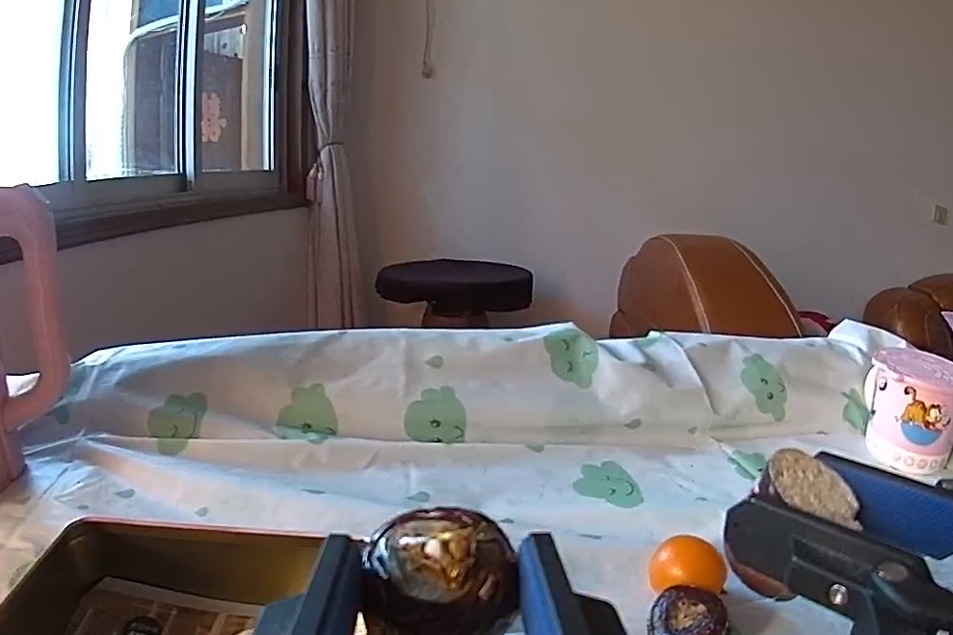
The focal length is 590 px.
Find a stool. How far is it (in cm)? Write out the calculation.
Location: (456, 283)
Endpoints: (377, 293), (533, 293)
Apparent span = 533 - 377 = 156 px
Physical span: about 57.2 cm
Distance from the camera = focal length * physical span / apparent span = 590 * 57.2 / 156 = 216.3 cm
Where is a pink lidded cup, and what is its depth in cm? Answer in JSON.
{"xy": [918, 413], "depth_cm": 35.5}
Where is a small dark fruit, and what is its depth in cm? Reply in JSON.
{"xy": [689, 625], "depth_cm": 21.6}
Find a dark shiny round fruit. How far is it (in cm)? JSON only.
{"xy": [441, 584], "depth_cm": 11.3}
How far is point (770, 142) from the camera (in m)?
2.069
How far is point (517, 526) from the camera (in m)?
0.321
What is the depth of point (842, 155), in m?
1.989
